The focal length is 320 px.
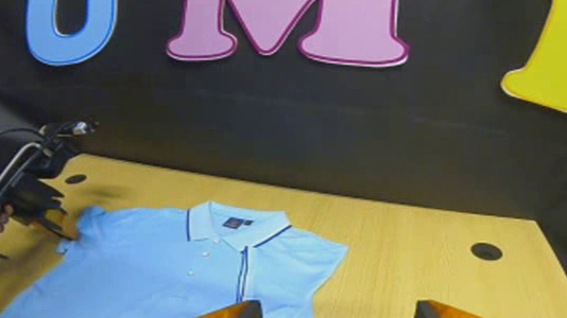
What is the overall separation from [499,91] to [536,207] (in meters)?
0.319

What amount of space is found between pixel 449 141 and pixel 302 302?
1.242 ft

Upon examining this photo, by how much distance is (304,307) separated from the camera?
0.372 m

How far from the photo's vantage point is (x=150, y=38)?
0.531 m

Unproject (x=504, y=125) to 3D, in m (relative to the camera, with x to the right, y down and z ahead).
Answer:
(0.360, -0.074, 0.438)

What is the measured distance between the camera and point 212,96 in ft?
1.911

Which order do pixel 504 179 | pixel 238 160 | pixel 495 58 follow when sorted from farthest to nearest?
pixel 238 160
pixel 504 179
pixel 495 58

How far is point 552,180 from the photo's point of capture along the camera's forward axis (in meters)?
0.457

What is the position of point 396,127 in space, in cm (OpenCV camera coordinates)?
(18.6, -6.2, 51.4)

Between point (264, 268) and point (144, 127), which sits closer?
point (264, 268)

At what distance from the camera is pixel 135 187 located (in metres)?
0.683

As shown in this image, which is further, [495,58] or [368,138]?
[368,138]

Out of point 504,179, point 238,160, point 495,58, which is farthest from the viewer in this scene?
point 238,160

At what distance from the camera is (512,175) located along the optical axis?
48.8 cm

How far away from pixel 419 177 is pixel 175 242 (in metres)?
0.458

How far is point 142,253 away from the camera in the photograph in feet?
1.524

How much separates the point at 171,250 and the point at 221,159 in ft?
0.877

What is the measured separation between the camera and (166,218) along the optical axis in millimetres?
563

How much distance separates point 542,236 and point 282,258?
1.735 feet

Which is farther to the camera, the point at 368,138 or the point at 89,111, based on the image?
the point at 89,111

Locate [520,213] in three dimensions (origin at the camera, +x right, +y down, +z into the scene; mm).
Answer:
(496, 121, 533)

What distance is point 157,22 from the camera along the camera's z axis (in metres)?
0.504

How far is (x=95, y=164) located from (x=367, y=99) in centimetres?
75.2
